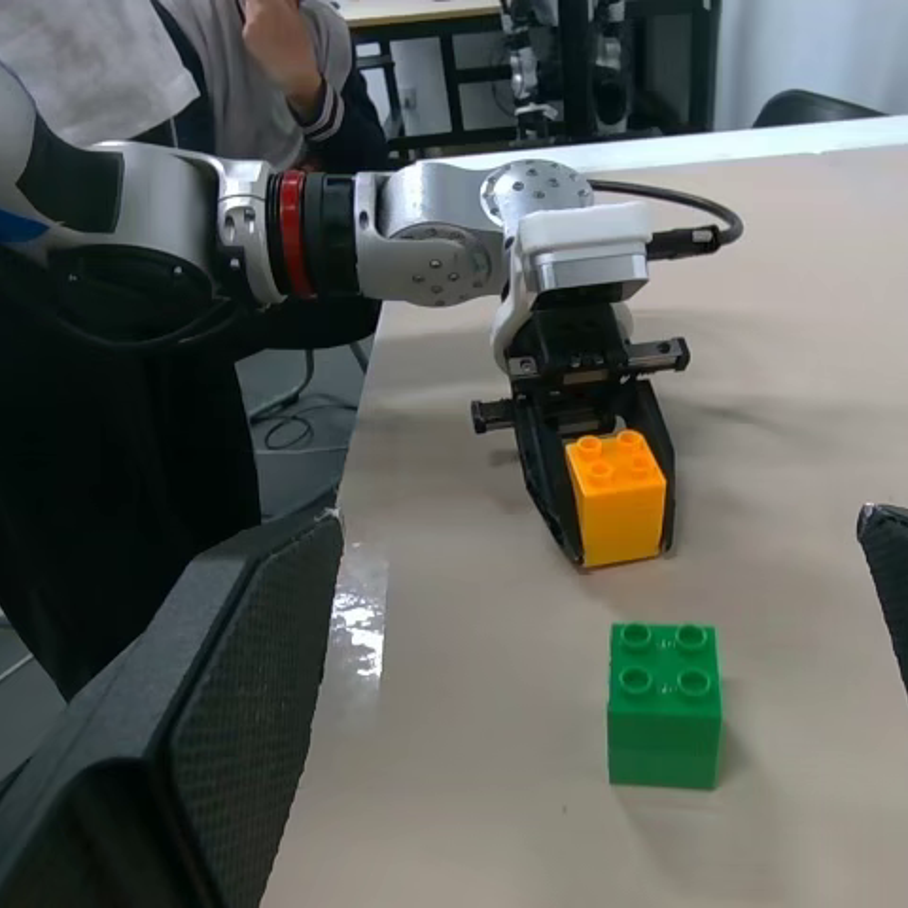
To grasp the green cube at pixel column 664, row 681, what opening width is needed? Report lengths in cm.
3.0 cm.

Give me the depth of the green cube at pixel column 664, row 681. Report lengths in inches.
8.0 in.

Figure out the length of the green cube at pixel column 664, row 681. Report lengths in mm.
46 mm.

